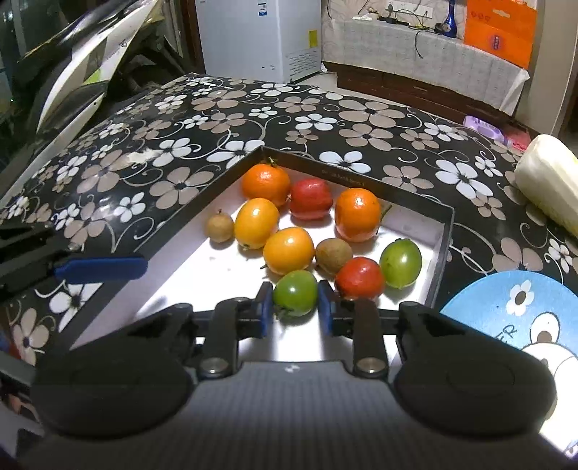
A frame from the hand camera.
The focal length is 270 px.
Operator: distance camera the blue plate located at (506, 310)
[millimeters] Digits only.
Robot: 141
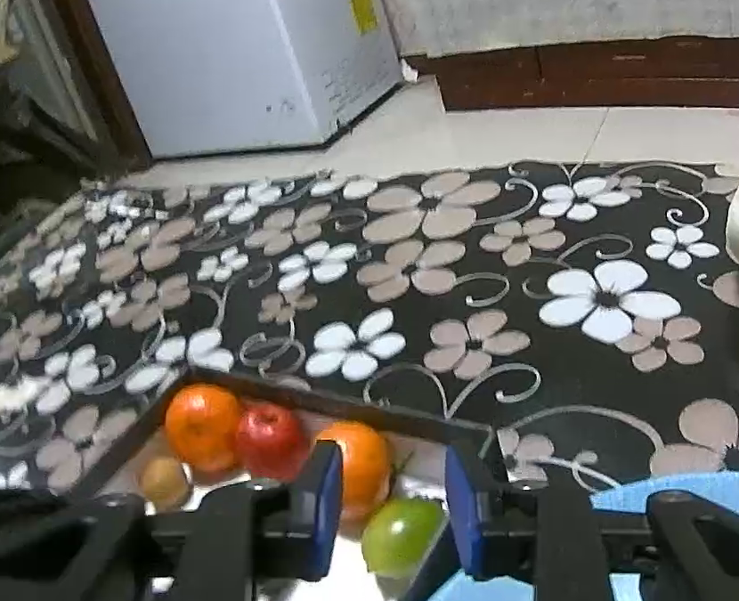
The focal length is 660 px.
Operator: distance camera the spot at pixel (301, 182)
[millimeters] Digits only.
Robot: 598
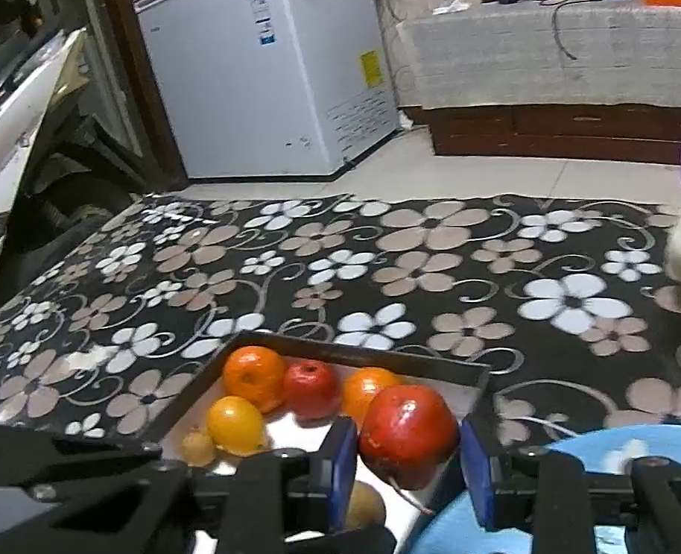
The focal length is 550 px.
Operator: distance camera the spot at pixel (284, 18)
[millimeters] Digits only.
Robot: 1712
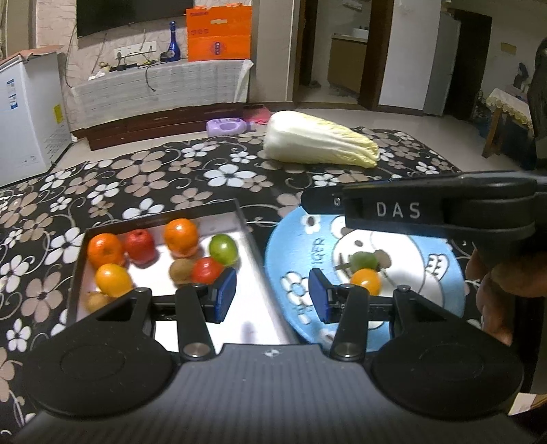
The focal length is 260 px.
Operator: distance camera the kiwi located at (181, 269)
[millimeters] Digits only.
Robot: 218
